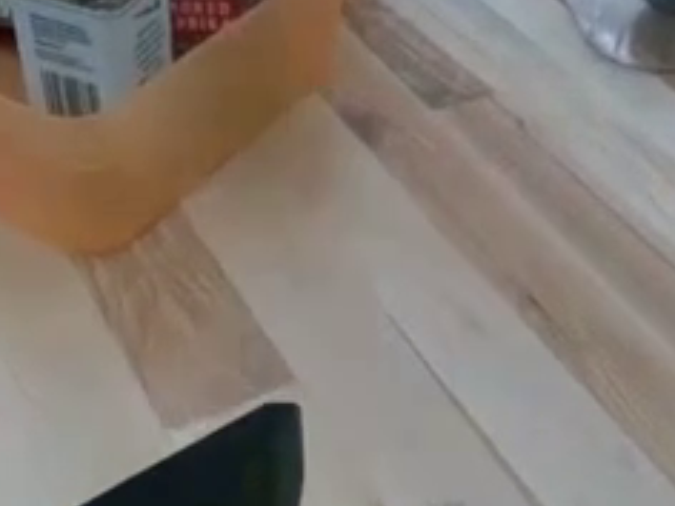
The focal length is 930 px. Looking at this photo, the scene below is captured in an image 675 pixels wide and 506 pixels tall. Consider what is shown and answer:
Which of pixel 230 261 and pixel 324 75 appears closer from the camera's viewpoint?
pixel 230 261

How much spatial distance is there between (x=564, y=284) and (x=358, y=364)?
0.09m

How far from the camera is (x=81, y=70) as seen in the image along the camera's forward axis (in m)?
0.36

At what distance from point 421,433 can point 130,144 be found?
0.14 metres

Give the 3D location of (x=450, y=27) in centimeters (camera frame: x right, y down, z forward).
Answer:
(6.2, -12.2, 50.4)

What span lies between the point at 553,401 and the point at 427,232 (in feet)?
0.31

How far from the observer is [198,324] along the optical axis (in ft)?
1.10

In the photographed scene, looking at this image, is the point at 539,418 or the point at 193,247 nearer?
the point at 539,418

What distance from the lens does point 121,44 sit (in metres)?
0.35

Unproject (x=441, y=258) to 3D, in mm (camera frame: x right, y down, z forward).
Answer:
(42, 2, 369)

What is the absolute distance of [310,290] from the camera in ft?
1.16

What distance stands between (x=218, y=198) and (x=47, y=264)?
7.1 centimetres

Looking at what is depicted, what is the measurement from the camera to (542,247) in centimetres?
37.7

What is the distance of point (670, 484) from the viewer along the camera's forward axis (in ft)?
0.97

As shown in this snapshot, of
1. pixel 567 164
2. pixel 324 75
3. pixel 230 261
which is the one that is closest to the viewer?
pixel 230 261

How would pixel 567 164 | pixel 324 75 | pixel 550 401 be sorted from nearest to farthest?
pixel 550 401 < pixel 567 164 < pixel 324 75

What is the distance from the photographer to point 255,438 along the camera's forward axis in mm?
96

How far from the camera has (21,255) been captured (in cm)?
35.7

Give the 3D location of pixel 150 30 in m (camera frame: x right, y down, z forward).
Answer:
(-0.068, -0.082, 0.361)

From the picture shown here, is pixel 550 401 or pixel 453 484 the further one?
pixel 550 401

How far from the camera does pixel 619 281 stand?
0.37 m

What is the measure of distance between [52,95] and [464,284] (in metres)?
0.17

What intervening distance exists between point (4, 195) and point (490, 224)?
0.18 metres
